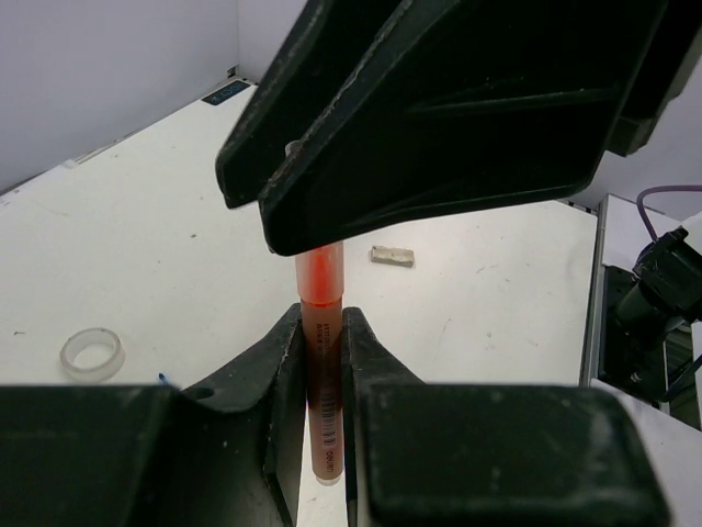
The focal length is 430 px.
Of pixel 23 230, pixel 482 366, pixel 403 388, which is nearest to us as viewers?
pixel 403 388

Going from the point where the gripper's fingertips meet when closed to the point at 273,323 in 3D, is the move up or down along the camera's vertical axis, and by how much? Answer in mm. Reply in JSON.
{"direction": "down", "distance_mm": 44}

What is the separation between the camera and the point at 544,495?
2.9cm

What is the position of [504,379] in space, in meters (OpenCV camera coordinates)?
(0.174, 0.120, 0.462)

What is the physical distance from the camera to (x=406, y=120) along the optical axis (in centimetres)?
8.1

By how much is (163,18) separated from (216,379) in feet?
2.491

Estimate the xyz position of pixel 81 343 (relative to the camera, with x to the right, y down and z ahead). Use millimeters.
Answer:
(-254, 73, 415)

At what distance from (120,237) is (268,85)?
49.5cm

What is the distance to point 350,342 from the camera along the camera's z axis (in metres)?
0.107

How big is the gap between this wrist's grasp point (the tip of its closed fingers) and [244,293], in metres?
0.357

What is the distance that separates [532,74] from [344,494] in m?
0.362

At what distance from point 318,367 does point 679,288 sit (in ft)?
1.537

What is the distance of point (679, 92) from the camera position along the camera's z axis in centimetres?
10.0

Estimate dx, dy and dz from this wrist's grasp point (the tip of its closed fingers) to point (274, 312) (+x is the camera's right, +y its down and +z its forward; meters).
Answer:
(-0.070, 0.033, 0.329)

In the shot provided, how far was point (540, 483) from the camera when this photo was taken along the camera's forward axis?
0.030 meters

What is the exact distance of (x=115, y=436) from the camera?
32 millimetres

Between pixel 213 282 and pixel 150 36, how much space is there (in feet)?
1.438

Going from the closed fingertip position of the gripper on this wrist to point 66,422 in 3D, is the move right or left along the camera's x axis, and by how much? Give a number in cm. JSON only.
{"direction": "left", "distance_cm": 1.6}

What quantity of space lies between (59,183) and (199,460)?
648 millimetres

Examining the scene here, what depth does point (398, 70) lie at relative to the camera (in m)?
0.074

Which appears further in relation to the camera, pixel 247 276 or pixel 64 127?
pixel 64 127

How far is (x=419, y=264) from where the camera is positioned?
0.561 m

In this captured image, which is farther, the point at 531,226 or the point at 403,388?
the point at 531,226

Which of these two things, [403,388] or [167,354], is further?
[167,354]

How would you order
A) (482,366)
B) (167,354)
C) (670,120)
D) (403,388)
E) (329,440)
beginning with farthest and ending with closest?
(670,120)
(482,366)
(167,354)
(329,440)
(403,388)

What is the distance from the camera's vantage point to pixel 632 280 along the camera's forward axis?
580 mm

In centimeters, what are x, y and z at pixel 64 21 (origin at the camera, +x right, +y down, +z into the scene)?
(-35.2, -31.1, 53.8)
